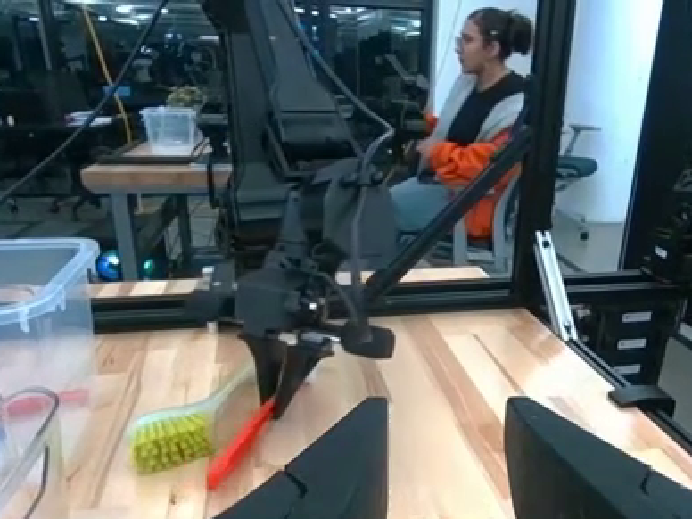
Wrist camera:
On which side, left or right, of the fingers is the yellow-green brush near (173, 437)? left
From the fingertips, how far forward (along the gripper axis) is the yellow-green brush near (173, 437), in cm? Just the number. 30.3
